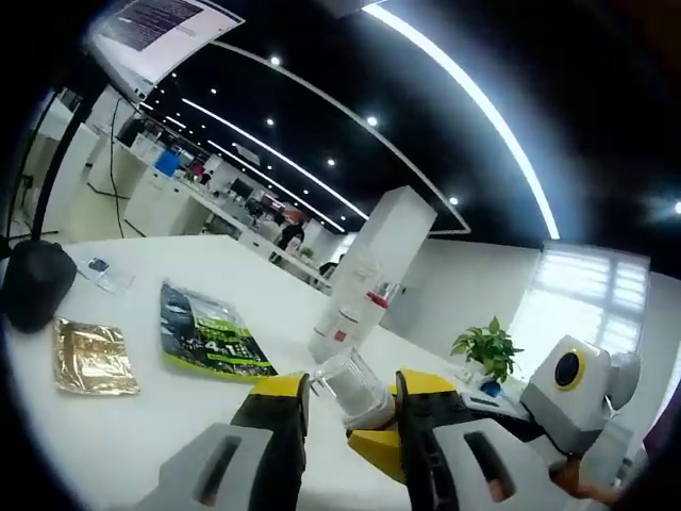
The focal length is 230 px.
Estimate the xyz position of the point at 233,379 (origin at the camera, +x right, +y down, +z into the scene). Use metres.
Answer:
(-0.096, 0.091, 0.152)

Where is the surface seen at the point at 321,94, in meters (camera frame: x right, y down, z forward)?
(-0.351, -2.183, 2.177)

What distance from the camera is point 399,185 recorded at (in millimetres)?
3354

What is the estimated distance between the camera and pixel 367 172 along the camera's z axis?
355.0 centimetres

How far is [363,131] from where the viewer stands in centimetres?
267.0

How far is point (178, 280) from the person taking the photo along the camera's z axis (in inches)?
9.13

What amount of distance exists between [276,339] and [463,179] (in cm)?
279.9

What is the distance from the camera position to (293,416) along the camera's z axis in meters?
0.067

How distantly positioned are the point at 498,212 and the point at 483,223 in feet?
1.255

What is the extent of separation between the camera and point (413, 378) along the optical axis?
0.300ft

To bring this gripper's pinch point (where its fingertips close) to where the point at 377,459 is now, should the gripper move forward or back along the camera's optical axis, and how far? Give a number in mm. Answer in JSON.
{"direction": "back", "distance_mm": 52}

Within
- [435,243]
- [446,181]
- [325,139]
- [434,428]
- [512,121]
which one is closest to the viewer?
[434,428]

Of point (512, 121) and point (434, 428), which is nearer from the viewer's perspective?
point (434, 428)

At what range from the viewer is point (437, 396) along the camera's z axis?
0.076m

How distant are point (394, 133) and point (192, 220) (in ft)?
8.807

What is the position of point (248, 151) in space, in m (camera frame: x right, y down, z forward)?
(-2.472, -2.854, 4.547)

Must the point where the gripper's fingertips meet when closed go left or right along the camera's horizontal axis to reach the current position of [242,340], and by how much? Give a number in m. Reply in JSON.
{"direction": "left", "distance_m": 0.116}

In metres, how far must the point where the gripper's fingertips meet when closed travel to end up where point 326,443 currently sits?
0.092

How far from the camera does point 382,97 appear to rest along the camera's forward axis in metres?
1.914

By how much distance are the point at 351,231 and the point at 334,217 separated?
499 mm

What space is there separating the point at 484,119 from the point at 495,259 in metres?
1.820

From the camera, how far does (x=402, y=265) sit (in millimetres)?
2965

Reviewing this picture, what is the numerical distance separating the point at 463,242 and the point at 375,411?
369.0 centimetres

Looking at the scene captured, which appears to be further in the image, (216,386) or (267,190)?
(267,190)

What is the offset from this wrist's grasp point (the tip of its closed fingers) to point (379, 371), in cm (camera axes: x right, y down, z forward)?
(6.2, 15.7, 29.9)

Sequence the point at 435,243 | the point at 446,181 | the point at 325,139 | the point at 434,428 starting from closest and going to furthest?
the point at 434,428, the point at 446,181, the point at 325,139, the point at 435,243

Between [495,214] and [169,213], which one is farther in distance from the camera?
[495,214]
